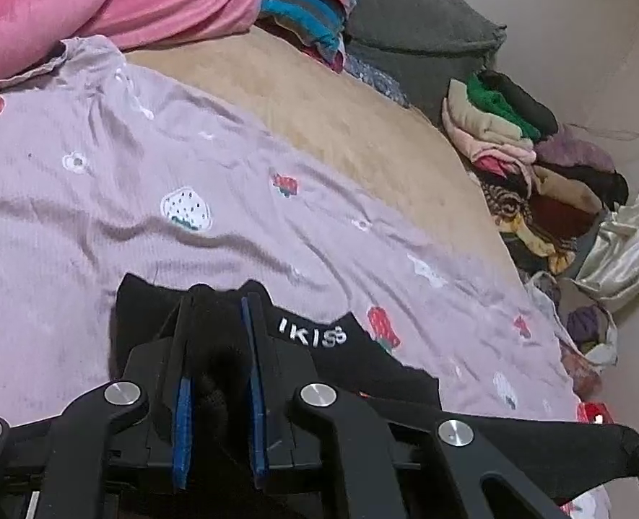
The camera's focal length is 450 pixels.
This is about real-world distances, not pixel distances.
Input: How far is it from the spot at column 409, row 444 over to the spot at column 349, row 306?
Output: 19.4 inches
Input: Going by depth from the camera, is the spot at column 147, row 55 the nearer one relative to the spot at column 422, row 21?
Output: yes
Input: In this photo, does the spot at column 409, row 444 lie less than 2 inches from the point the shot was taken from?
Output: no
